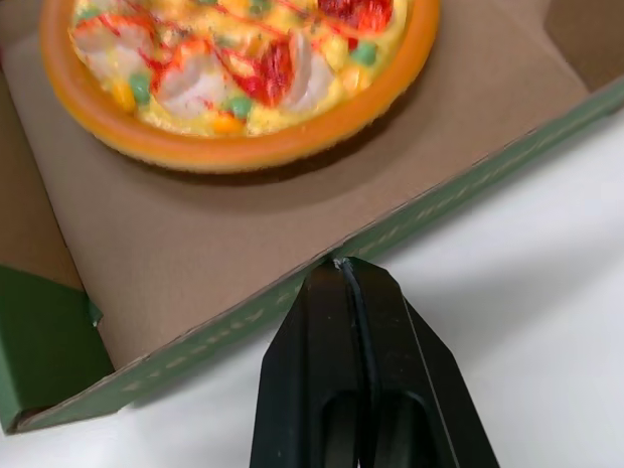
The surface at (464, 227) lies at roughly 15 centimetres from the camera.
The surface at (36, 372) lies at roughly 10 centimetres from the camera.
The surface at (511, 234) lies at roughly 15 centimetres from the camera.
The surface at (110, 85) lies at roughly 15 centimetres from the camera.
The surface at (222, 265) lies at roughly 14 centimetres from the camera.
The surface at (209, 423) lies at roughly 13 centimetres from the camera.
